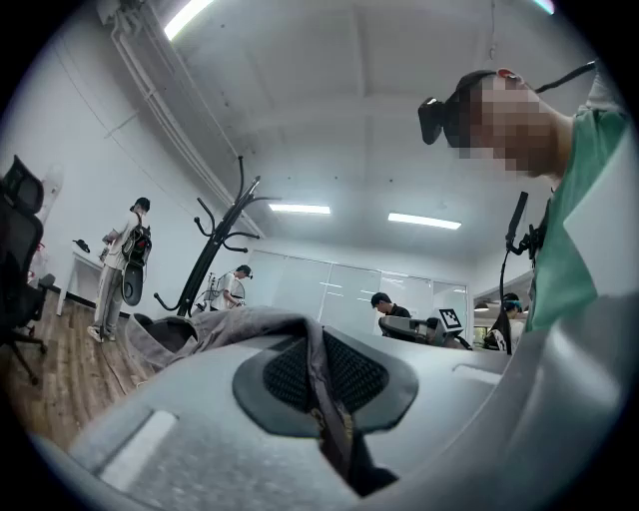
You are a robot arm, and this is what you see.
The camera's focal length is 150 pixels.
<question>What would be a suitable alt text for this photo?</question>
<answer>Fisheye view of several people in a bright white room, with a person in a green and white top wearing a head-mounted device close by on the right.</answer>
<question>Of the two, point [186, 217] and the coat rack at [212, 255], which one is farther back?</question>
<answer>point [186, 217]</answer>
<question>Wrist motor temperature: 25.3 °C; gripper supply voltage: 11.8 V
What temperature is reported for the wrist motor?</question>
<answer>The wrist motor temperature is 25.3 °C.</answer>
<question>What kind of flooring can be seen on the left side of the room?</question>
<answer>The floor has a wood-plank look.</answer>
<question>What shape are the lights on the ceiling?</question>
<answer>They are long, narrow rectangular strips.</answer>
